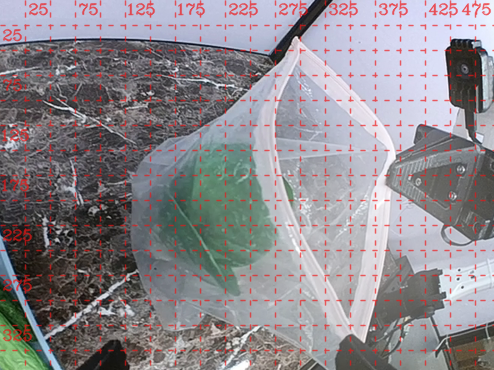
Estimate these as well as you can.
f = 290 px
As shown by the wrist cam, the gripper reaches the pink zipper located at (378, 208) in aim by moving up.
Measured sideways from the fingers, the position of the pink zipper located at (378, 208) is 3.8 inches right.
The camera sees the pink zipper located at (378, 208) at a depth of 6.9 inches.
